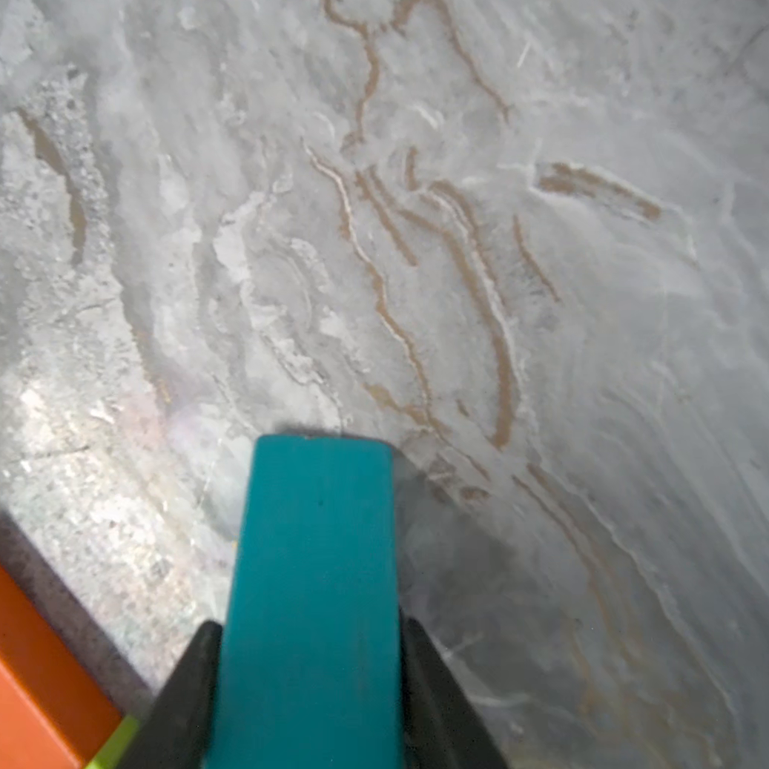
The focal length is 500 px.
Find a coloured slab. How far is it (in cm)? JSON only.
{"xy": [307, 722], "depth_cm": 7.2}
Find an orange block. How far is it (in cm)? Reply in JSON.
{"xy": [20, 719], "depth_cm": 10.7}
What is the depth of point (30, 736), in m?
0.11
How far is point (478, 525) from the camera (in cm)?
10.3
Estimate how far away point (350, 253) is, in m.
0.11
